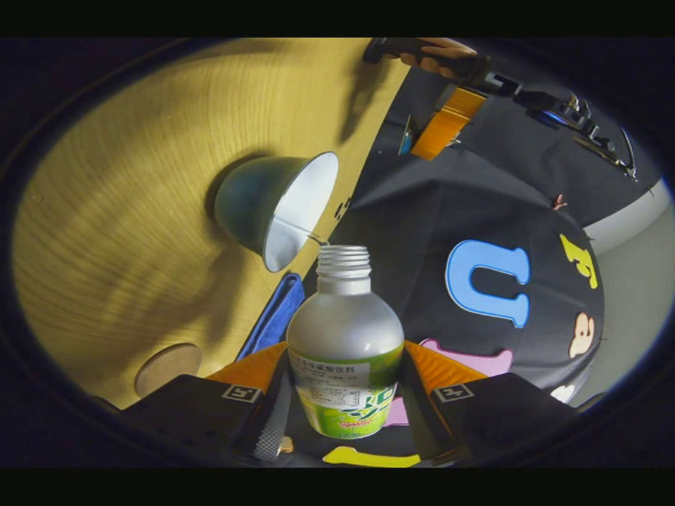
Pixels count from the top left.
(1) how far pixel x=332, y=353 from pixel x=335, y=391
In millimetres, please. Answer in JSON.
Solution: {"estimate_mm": 28}
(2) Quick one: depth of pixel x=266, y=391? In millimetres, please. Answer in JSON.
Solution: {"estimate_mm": 77}
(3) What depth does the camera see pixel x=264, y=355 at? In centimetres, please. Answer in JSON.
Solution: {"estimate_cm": 11.2}
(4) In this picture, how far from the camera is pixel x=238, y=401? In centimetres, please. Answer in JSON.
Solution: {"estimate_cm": 6.1}
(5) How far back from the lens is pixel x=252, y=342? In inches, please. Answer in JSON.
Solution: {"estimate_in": 10.9}
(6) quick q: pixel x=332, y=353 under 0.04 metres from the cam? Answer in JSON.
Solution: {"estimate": false}
